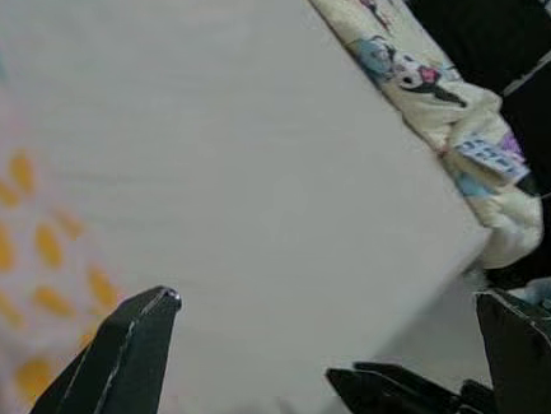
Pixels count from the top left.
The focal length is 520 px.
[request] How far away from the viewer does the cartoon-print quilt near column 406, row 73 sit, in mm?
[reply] ~1099 mm
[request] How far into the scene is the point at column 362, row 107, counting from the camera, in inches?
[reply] ~38.5 in
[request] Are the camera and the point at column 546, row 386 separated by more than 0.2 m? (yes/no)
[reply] No
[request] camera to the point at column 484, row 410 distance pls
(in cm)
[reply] ~29.0 cm
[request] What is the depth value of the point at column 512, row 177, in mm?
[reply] ~1107 mm
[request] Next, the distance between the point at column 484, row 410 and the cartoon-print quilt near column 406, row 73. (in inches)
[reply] ~36.1 in
